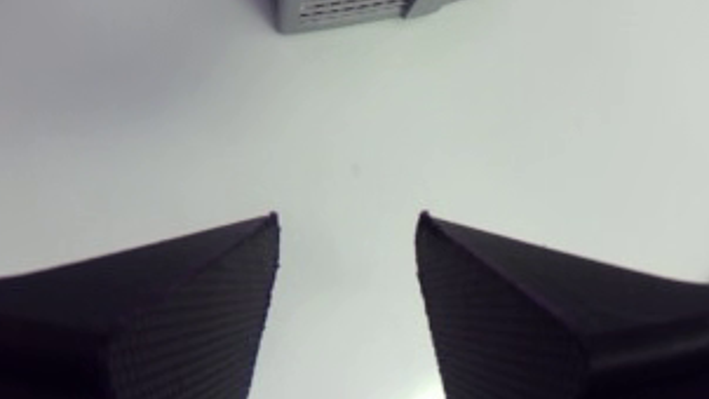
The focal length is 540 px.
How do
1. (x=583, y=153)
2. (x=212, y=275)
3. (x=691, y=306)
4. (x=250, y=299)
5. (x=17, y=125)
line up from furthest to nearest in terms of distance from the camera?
(x=583, y=153) > (x=17, y=125) > (x=250, y=299) > (x=212, y=275) > (x=691, y=306)

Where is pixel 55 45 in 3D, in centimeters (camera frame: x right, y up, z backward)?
(-15.5, 7.2, -23.6)

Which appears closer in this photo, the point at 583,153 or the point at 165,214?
the point at 165,214

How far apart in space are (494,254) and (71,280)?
2.25 inches

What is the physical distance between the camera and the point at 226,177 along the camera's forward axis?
24.7cm

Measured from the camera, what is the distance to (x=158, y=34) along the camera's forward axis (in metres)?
0.24

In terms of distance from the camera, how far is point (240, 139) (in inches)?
9.79

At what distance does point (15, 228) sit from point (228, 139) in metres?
0.12

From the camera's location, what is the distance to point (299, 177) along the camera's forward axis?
0.827ft

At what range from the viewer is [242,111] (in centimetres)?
25.0

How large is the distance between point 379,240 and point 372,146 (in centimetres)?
4.6

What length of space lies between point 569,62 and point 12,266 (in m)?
0.32

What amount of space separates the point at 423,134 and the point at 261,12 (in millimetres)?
102

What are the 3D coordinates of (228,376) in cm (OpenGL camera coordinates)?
(-2.1, -3.1, -8.7)

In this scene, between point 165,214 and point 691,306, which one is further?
point 165,214

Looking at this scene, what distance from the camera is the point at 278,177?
9.87 inches

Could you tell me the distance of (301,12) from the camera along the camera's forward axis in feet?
0.74

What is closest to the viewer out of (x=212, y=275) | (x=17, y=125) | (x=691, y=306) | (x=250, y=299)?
(x=691, y=306)

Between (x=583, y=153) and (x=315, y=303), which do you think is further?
(x=583, y=153)

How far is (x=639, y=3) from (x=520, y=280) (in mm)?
306

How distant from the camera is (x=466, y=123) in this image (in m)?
0.27

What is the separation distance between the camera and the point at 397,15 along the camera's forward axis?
25.6 centimetres

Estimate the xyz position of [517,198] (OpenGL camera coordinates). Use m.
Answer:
(0.084, -0.001, -0.268)
